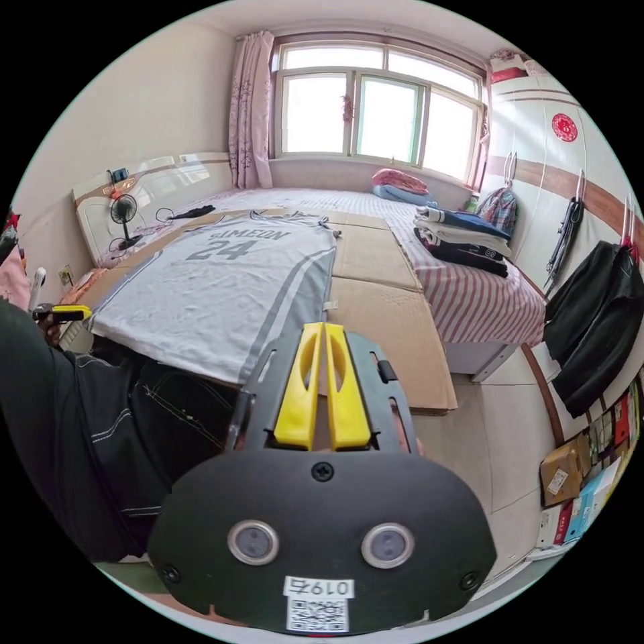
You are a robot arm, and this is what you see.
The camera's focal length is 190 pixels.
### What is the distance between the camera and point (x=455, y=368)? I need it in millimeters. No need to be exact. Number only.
1028

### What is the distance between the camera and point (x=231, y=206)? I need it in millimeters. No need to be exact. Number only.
1498

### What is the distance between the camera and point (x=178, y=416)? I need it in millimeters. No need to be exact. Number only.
274

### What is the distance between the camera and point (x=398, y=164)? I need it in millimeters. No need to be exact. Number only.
2182

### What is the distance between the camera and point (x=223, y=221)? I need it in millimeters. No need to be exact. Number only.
939

